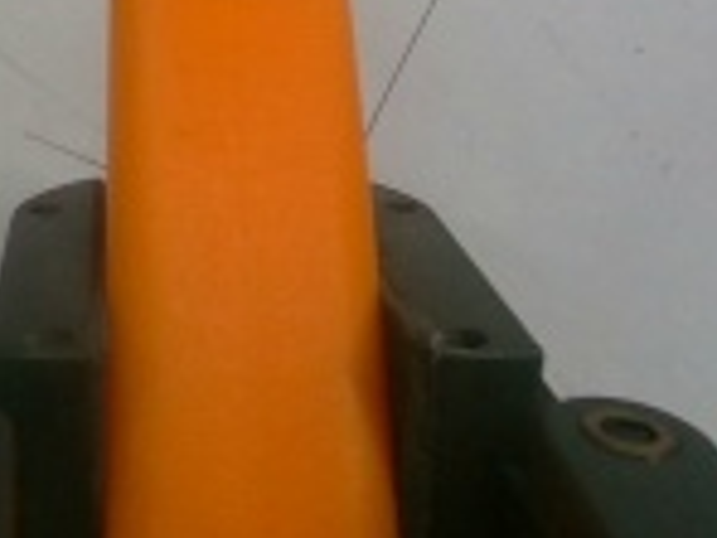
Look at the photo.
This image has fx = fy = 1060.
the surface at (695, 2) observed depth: 10 inches
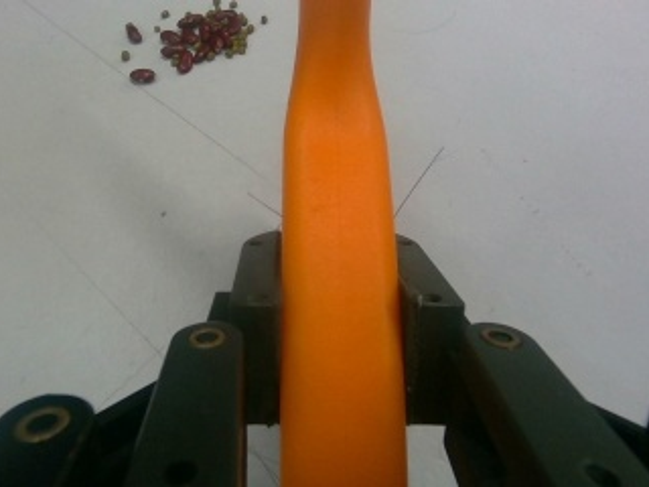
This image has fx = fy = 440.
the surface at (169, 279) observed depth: 8 inches
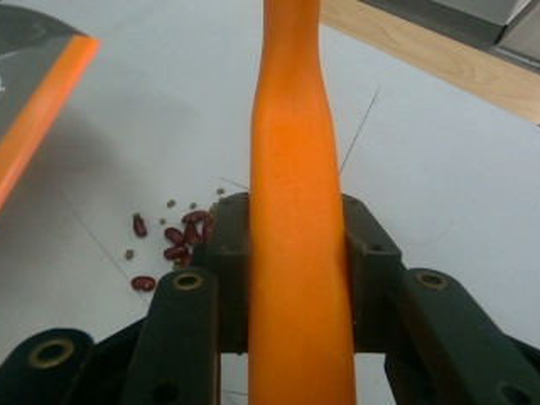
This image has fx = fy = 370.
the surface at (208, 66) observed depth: 13 inches
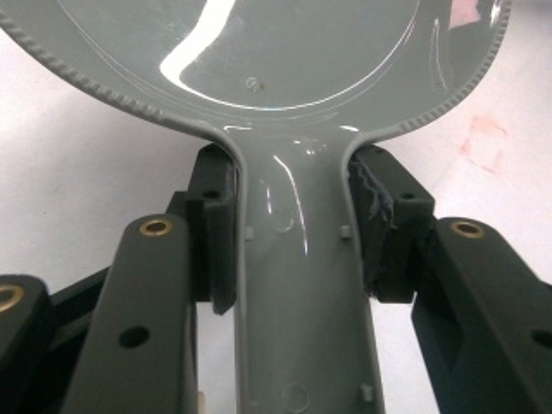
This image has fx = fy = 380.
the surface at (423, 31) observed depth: 5 inches
